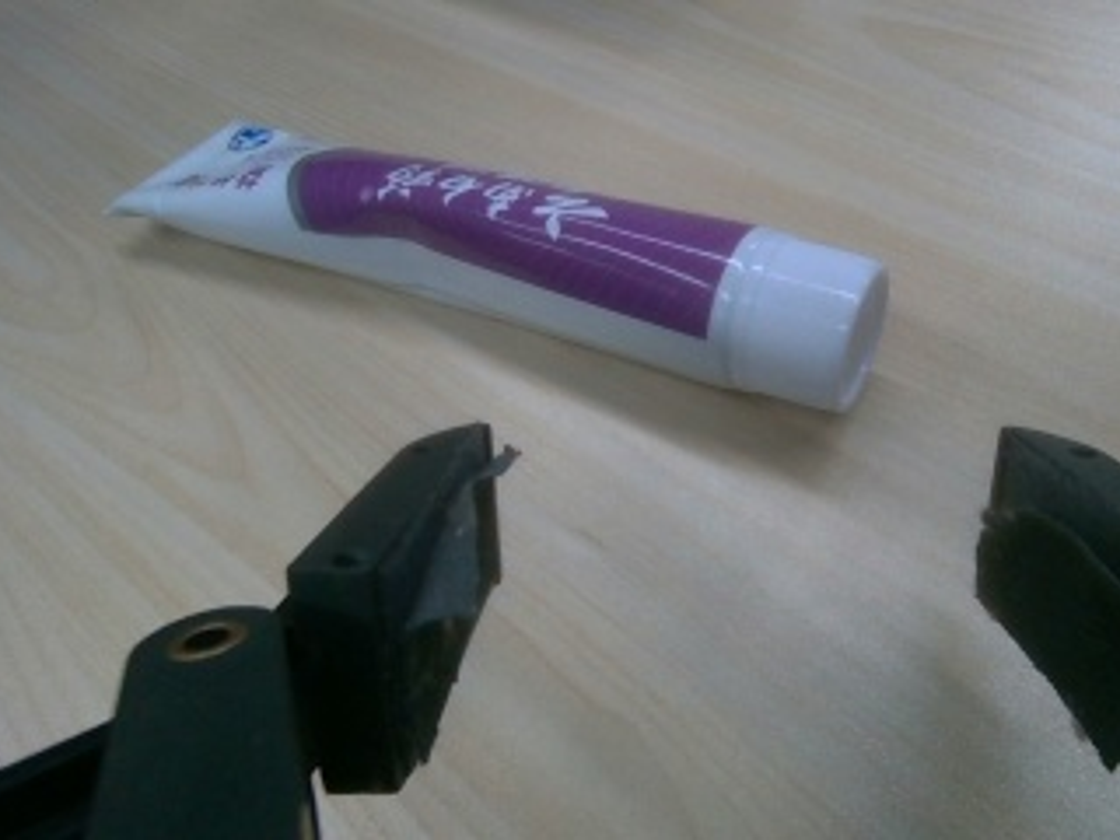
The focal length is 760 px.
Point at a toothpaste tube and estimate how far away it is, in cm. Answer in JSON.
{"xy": [736, 306], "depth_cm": 12.6}
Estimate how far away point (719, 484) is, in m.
0.145
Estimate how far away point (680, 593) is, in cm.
13.5
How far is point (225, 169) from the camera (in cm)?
18.7
